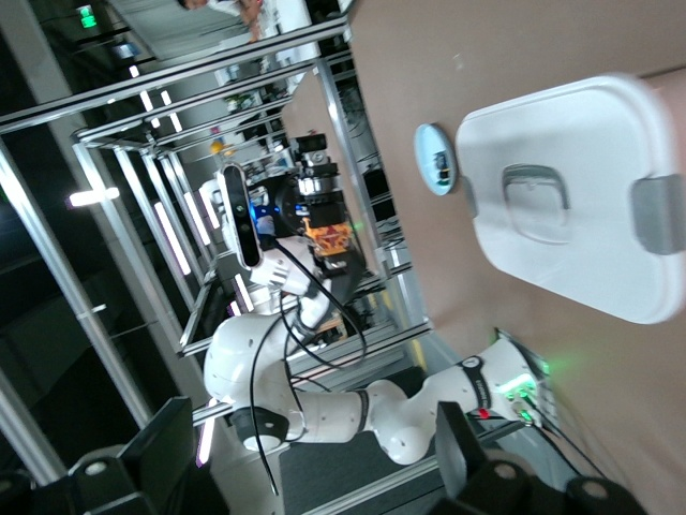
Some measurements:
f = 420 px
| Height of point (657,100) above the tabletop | 138 millimetres. |
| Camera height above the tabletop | 438 millimetres. |
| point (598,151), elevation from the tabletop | 156 millimetres. |
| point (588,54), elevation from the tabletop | 0 millimetres. |
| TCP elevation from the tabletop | 449 millimetres. |
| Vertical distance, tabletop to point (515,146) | 156 millimetres. |
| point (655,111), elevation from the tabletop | 145 millimetres. |
